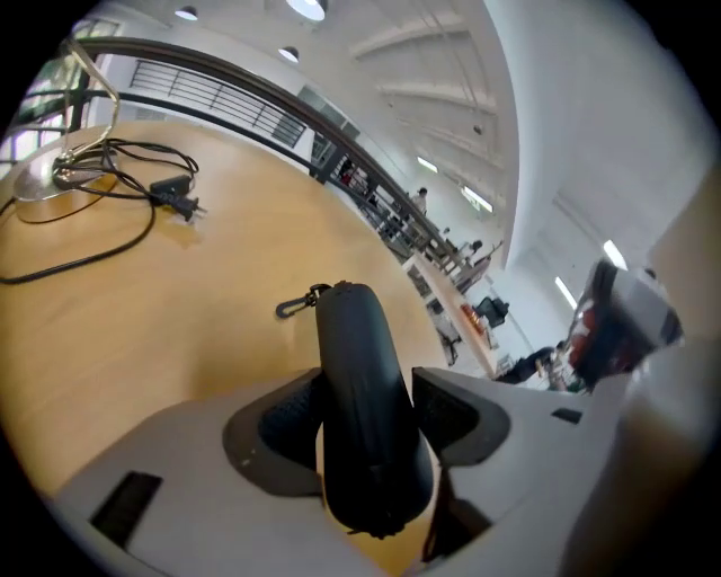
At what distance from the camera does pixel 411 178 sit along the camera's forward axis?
5364mm

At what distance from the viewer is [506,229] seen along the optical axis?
2542mm

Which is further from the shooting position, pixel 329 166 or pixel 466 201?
pixel 466 201

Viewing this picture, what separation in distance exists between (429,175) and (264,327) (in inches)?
266.71

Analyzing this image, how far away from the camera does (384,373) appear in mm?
99

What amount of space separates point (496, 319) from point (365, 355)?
9.889 ft

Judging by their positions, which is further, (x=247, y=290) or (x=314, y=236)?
(x=314, y=236)

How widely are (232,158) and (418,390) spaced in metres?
0.539

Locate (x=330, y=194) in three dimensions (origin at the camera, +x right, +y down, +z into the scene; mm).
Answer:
(-131, -393, 654)

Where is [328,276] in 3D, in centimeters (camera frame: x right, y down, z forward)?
(-5.6, -1.9, 28.1)

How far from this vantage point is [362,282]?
0.354 m

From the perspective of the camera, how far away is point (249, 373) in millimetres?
115

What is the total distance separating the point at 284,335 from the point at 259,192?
29.8 cm

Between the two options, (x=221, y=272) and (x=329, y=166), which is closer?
(x=221, y=272)

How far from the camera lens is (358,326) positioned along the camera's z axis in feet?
0.358

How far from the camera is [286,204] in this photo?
33.2cm

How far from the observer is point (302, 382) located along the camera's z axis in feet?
0.287

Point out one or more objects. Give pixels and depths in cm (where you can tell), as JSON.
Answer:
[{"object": "clip", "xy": [295, 302], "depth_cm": 19.7}, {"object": "black glasses case", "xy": [357, 382]}]
